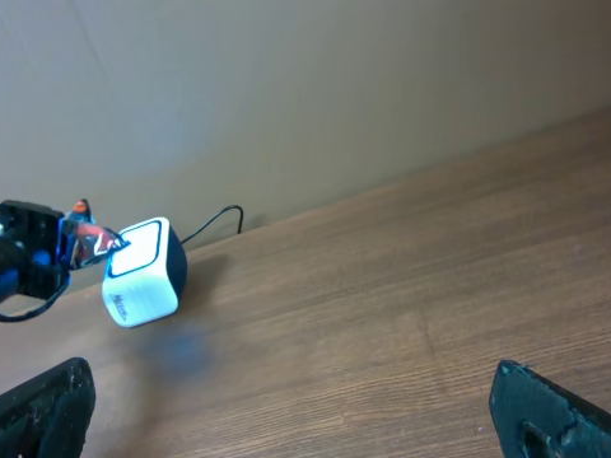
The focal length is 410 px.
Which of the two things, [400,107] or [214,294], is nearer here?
[214,294]

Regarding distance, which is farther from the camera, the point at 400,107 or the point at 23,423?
the point at 400,107

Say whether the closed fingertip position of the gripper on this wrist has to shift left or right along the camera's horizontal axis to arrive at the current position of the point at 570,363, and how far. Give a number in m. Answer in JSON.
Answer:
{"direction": "right", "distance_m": 0.177}

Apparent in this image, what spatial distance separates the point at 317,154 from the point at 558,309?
1.259 feet

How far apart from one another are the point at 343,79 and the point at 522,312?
0.379 metres

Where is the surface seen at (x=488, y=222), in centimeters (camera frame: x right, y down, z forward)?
(19.3, -0.8, 44.3)

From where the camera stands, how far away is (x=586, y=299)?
313mm

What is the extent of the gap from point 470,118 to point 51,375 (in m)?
0.614

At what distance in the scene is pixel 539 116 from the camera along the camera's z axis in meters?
0.591

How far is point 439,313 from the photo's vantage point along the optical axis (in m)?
0.352

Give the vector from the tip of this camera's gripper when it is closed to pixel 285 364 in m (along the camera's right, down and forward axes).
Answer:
(-0.014, 0.084, 0.267)

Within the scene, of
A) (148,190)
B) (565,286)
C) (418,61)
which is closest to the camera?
(565,286)

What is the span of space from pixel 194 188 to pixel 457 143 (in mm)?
399

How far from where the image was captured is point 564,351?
11.13 inches

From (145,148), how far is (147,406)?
1.224 ft

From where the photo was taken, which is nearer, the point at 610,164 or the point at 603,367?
the point at 603,367

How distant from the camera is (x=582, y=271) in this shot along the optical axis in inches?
13.31

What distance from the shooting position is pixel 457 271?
1.286ft

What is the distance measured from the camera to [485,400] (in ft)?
0.891

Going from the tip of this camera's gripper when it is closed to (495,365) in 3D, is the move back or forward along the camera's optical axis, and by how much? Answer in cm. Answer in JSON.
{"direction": "forward", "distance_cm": 19.6}

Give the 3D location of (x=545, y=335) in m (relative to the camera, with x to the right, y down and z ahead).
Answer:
(0.171, 0.076, 0.299)

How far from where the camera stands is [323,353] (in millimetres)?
357

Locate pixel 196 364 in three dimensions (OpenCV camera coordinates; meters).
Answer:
(-0.107, 0.133, 0.403)

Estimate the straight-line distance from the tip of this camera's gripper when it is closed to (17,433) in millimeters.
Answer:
53

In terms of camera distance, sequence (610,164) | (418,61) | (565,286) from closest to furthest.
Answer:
(565,286)
(610,164)
(418,61)

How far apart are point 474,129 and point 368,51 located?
190 mm

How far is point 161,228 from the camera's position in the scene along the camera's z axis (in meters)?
0.539
